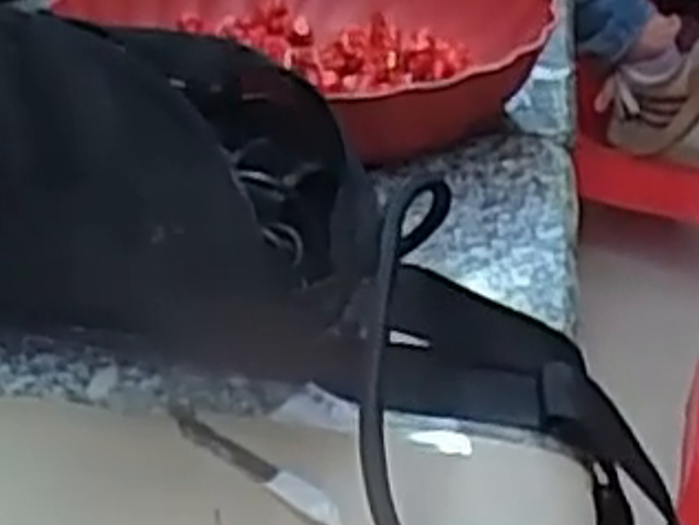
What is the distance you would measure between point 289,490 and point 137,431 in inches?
2.54

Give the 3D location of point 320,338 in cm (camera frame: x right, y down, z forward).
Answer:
(-1.0, 2.6, 47.2)

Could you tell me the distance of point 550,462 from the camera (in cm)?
46.6

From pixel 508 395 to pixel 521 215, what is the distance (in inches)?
5.40

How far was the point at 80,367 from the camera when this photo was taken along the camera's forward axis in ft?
1.670

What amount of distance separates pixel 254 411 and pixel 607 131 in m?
1.422

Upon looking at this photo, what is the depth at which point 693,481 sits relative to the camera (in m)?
1.435

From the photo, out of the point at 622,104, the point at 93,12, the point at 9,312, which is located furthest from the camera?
the point at 622,104

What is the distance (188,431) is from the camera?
1.550ft

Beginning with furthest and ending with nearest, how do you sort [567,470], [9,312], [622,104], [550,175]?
[622,104] → [550,175] → [9,312] → [567,470]

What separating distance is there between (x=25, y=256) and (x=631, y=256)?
4.911ft

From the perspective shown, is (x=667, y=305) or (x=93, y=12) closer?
(x=93, y=12)

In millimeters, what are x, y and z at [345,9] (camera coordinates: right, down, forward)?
(-3, -141, 778)

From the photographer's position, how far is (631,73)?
1750 mm

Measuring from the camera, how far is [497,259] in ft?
1.880

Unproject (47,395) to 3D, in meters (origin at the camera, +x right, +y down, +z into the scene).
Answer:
(-0.109, 0.048, 0.495)

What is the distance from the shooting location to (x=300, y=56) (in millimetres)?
746

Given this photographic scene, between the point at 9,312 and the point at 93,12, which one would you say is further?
the point at 93,12

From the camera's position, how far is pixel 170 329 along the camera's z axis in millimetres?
496

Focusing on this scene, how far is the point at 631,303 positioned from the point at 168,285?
1472mm

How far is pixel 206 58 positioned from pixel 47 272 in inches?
4.04

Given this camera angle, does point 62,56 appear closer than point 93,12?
Yes

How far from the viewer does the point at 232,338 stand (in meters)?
0.483
